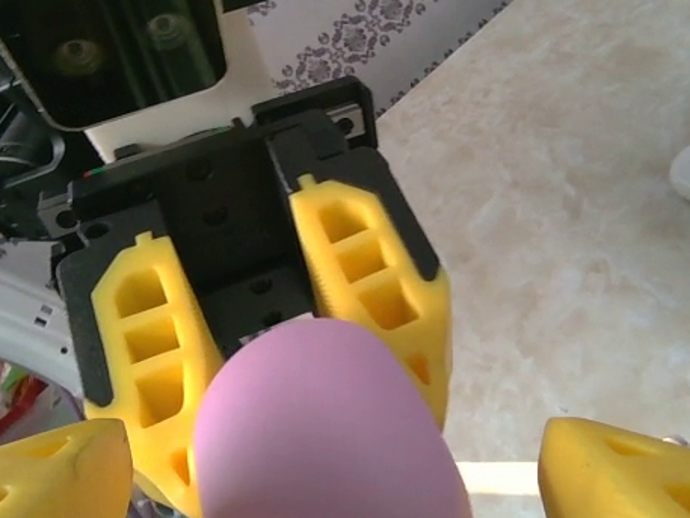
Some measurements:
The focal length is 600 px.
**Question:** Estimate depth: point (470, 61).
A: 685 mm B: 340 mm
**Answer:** A

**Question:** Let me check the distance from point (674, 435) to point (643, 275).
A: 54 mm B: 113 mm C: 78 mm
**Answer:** B

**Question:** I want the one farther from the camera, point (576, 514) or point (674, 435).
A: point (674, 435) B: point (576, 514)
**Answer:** A

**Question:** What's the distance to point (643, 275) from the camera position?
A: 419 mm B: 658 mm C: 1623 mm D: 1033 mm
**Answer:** A

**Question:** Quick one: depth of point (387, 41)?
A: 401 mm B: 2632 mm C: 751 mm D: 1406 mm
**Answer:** C

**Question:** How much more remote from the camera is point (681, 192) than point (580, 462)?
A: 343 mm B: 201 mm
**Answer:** A

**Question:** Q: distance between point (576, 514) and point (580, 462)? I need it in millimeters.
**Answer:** 8 mm

